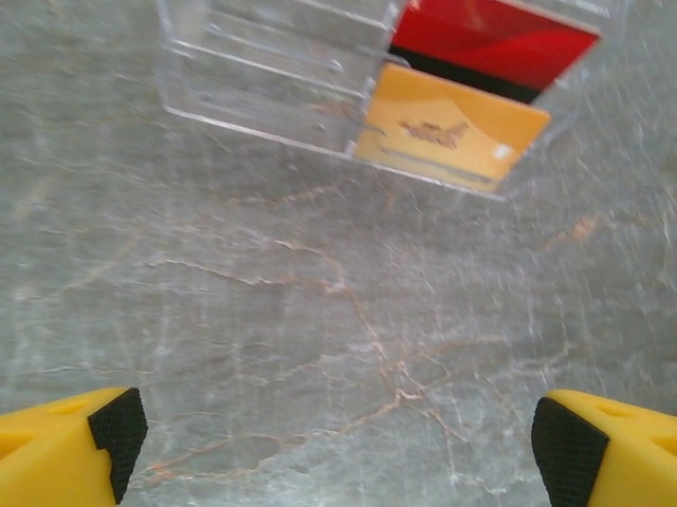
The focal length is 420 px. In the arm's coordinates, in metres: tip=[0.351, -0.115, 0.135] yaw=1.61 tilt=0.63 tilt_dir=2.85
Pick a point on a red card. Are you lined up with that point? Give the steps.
Red card: at (493, 43)
Where the gripper would land if lowered vertically: (286, 354)
Error right in the image ≈ 0.089 m
Error up in the image ≈ 0.144 m
Image right, in the arm's axes = (cos(yaw), sin(yaw)) = (cos(1.61), sin(1.61)) = (-0.039, 0.999)
Image up, in the arm's axes = (-sin(yaw), cos(yaw)) = (-0.999, -0.039)
Move = error right × image right + error up × image up = 0.089 × (-0.039, 0.999) + 0.144 × (-0.999, -0.039) = (-0.147, 0.083) m
Goal = tip + move = (0.351, -0.115) + (-0.147, 0.083) = (0.204, -0.032) m
Length of the move = √((-0.147)² + 0.083²) = 0.169 m
Lined up (within 0.02 m)? 0.169 ≥ 0.02, so no
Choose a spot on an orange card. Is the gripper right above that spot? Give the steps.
Orange card: at (450, 132)
Where the gripper would land if lowered vertically: (286, 354)
Error right in the image ≈ 0.080 m
Error up in the image ≈ 0.113 m
Image right, in the arm's axes = (cos(yaw), sin(yaw)) = (cos(1.61), sin(1.61)) = (-0.039, 0.999)
Image up, in the arm's axes = (-sin(yaw), cos(yaw)) = (-0.999, -0.039)
Move = error right × image right + error up × image up = 0.080 × (-0.039, 0.999) + 0.113 × (-0.999, -0.039) = (-0.116, 0.076) m
Goal = tip + move = (0.351, -0.115) + (-0.116, 0.076) = (0.235, -0.039) m
Length of the move = √((-0.116)² + 0.076²) = 0.139 m
Lined up (within 0.02 m)? 0.139 ≥ 0.02, so no
